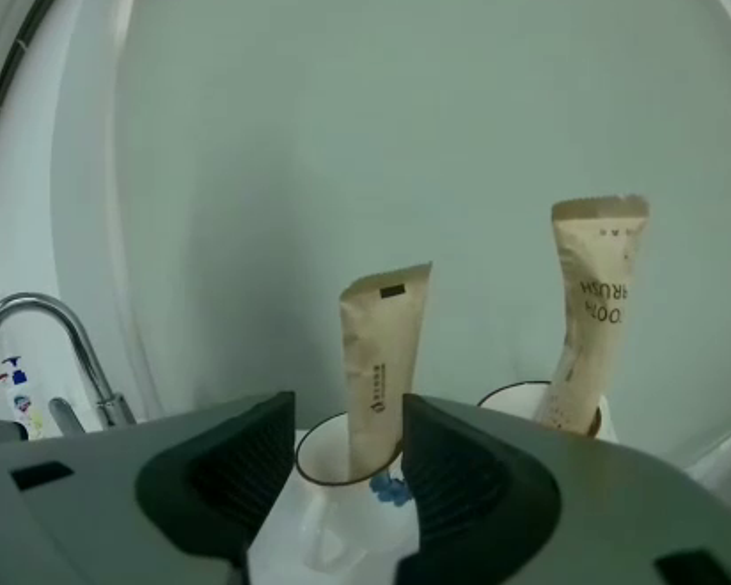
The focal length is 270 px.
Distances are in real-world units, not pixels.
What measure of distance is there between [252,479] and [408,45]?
483mm

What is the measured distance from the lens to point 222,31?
34.7 centimetres

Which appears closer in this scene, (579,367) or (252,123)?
(579,367)

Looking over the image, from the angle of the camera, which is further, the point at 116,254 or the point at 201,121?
the point at 116,254

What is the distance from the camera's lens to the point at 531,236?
30.8 cm

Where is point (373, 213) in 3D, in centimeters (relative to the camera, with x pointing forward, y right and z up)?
(34.6, 1.1, 10.5)

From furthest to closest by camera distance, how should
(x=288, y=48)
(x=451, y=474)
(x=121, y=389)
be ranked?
(x=121, y=389), (x=288, y=48), (x=451, y=474)

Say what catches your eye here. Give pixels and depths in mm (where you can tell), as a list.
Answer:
- brown paper toothbrush packet (380, 366): 118 mm
- faucet (89, 362)

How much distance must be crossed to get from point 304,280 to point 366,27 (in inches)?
16.15

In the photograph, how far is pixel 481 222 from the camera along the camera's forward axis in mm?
319

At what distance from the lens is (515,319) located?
32.7cm

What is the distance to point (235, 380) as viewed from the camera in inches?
17.20

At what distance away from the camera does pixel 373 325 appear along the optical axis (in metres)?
0.110

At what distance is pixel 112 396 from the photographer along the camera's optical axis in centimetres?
24.6

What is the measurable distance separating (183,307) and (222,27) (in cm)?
57.7

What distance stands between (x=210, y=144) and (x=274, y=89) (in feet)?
0.493

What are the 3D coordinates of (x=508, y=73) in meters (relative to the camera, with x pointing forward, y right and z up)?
(0.275, 0.202, 0.293)

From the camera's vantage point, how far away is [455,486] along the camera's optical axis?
7.2cm
